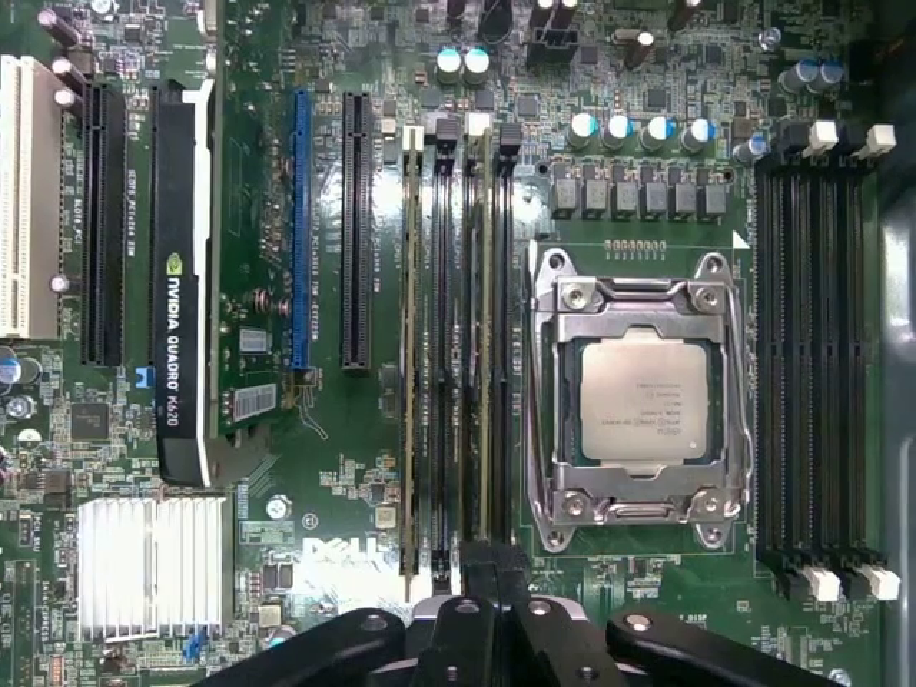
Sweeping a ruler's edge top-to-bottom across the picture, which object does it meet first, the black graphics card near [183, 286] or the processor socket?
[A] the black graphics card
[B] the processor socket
A
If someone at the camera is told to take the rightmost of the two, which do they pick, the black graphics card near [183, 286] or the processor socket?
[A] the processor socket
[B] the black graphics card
A
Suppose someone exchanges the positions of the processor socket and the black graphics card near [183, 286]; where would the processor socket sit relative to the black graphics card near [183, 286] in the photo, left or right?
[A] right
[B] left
B
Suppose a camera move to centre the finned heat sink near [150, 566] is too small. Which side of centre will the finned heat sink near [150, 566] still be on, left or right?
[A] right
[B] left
B
